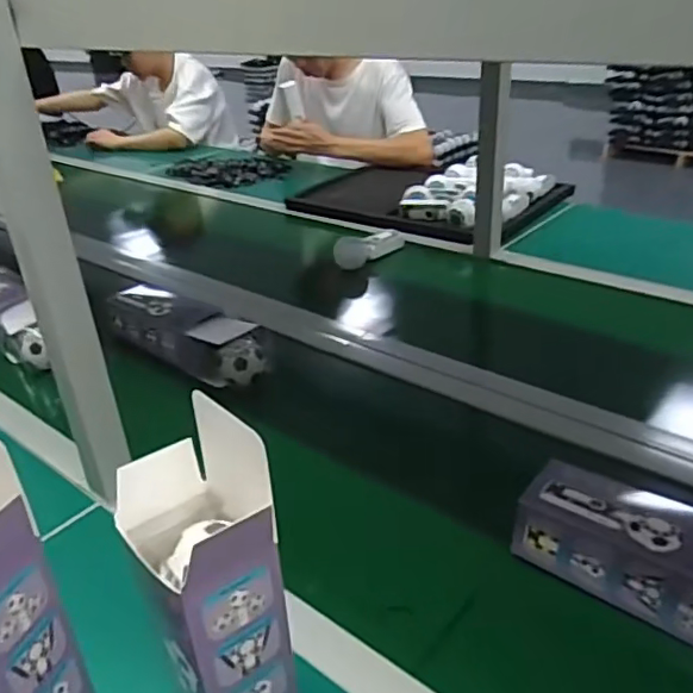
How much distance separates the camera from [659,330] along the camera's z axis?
1853mm

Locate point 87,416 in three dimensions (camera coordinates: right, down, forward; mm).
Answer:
(-252, 68, 648)

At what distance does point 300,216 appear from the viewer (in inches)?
60.66

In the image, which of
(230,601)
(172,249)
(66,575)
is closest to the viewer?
(230,601)

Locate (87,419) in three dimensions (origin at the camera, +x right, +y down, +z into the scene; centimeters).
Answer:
(-25.3, 7.1, 64.9)

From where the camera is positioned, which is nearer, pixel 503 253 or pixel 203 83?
pixel 503 253

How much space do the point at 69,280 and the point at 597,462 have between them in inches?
24.73

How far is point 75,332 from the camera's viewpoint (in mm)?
621

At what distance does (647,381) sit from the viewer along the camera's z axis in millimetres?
2080

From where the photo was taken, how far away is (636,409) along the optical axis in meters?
2.148

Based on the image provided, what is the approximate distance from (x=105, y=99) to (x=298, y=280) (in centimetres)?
113.7

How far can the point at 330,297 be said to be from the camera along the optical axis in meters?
1.863

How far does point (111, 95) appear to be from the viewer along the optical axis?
2.398 metres

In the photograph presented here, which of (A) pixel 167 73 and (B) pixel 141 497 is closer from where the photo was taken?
(B) pixel 141 497

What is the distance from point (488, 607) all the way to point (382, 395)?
0.389m

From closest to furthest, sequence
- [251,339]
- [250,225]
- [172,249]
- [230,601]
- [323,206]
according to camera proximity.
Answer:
[230,601]
[251,339]
[323,206]
[250,225]
[172,249]

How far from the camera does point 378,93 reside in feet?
5.898

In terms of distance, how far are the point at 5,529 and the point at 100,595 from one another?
28.6 centimetres

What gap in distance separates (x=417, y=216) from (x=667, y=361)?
3.555 ft

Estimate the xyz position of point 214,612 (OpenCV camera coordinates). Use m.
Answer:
(-0.077, 0.155, 0.387)

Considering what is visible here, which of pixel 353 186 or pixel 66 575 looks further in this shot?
pixel 353 186

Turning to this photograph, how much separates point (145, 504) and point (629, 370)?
188.5 centimetres

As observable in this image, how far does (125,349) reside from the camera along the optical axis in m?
1.027
